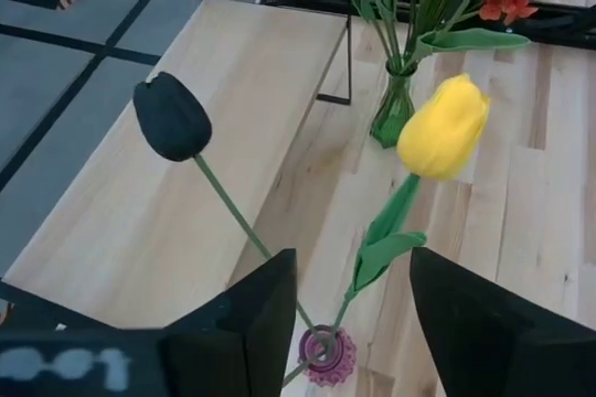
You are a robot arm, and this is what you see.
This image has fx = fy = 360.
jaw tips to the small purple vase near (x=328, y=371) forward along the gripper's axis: 18 cm
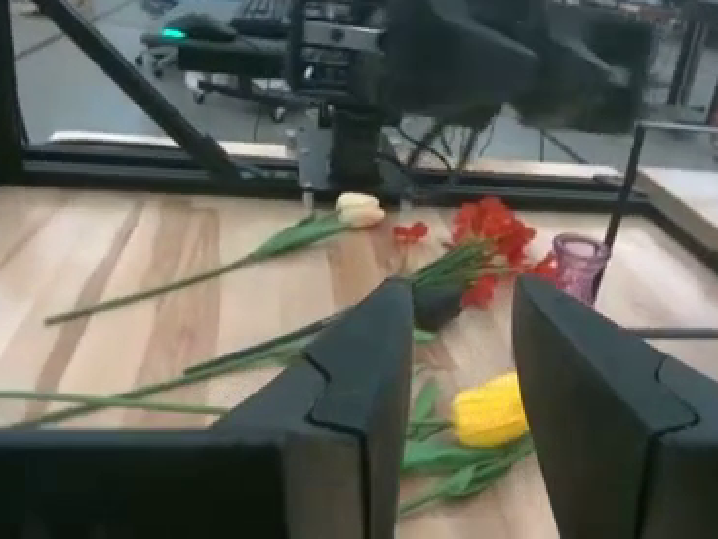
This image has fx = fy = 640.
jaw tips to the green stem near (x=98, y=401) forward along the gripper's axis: 21 cm
